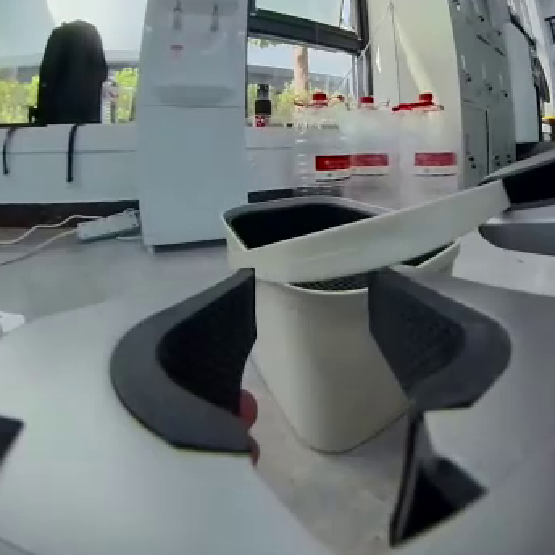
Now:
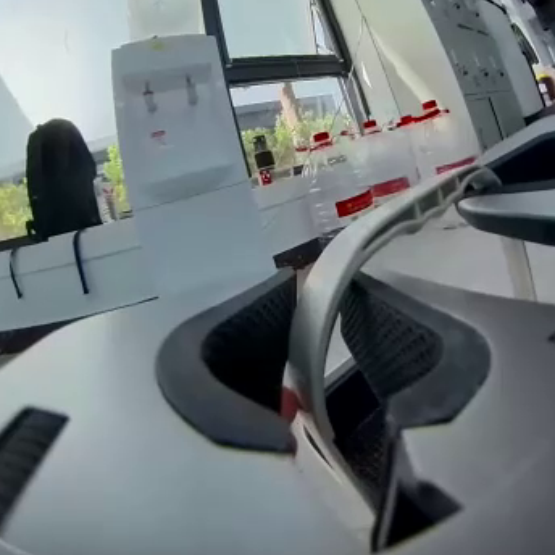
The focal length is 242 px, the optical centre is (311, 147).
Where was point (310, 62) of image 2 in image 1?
[330, 32]
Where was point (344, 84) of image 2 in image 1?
[356, 62]
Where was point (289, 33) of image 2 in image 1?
[318, 0]
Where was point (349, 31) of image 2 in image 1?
[374, 14]
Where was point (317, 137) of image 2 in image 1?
[315, 97]
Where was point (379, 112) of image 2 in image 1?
[381, 94]
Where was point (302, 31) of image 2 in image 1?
[331, 2]
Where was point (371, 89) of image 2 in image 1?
[380, 73]
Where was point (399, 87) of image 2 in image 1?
[405, 77]
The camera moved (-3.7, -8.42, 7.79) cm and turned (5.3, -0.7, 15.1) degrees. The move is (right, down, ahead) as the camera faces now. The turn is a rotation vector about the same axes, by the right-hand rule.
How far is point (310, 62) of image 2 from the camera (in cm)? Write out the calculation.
In image 1: (330, 32)
Lens distortion: too large to triangulate
Depth ≈ 157.1 cm
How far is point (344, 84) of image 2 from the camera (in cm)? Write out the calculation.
In image 1: (356, 62)
Lens distortion: small
With the camera's turn undone = (356, 62) rotated by (-5.3, 0.7, -15.1) degrees = (337, 77)
Shift in x = 337 - 344 = -7 px, too small to triangulate
Depth ≈ 171.6 cm
